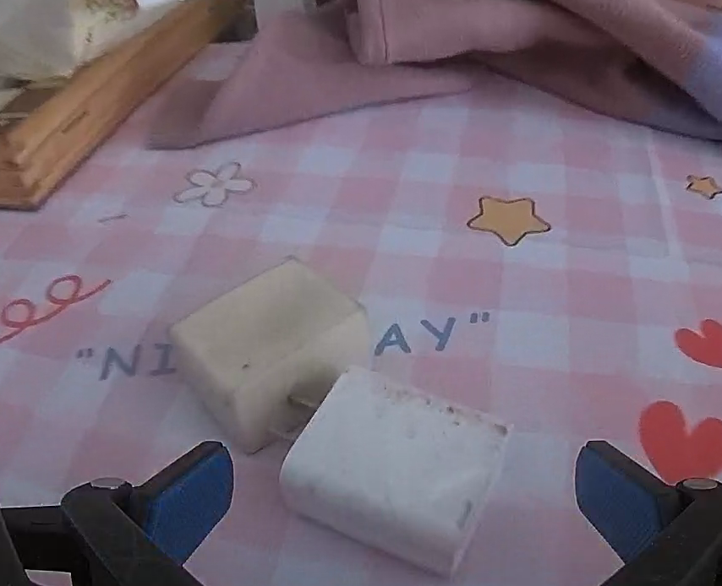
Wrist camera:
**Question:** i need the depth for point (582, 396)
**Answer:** Roughly 0.199 m.

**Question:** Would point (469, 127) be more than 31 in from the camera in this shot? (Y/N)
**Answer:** N.

